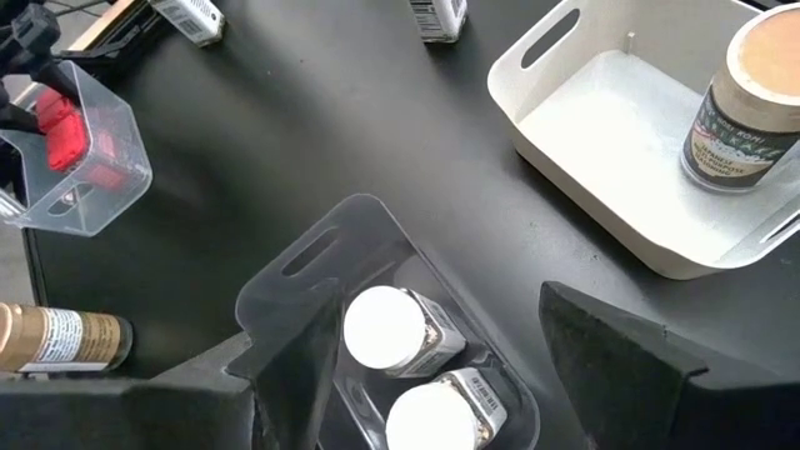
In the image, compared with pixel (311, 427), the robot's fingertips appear higher.
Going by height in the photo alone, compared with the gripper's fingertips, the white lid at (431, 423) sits lower.
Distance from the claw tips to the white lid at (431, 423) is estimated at 11.8 cm.
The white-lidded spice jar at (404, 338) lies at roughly 21.6 cm from the camera.
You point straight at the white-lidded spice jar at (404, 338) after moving 1.1 cm left and 7.7 cm down.
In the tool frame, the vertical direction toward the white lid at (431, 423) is down.
